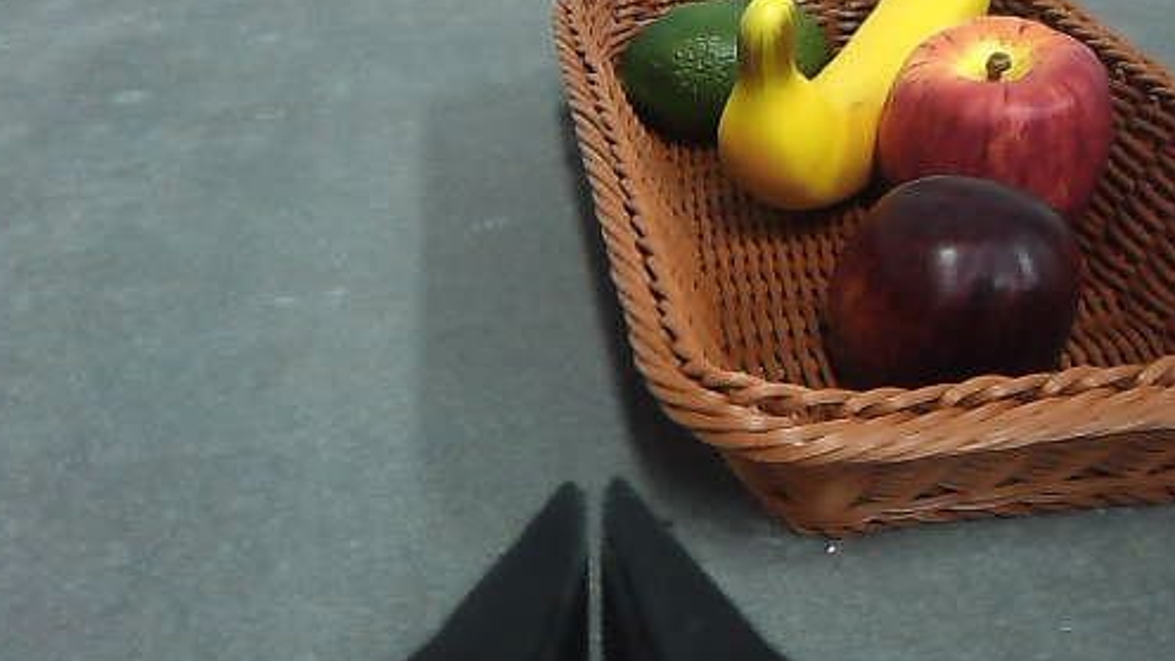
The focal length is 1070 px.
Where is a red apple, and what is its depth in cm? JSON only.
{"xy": [996, 105], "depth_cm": 32.1}
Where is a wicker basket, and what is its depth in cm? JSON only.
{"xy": [910, 420], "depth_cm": 21.9}
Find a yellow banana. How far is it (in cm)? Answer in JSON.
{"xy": [861, 76], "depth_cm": 37.3}
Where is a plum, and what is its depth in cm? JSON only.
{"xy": [958, 280], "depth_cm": 26.4}
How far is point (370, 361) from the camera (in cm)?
34.1
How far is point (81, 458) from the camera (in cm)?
30.7
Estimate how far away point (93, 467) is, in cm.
30.4
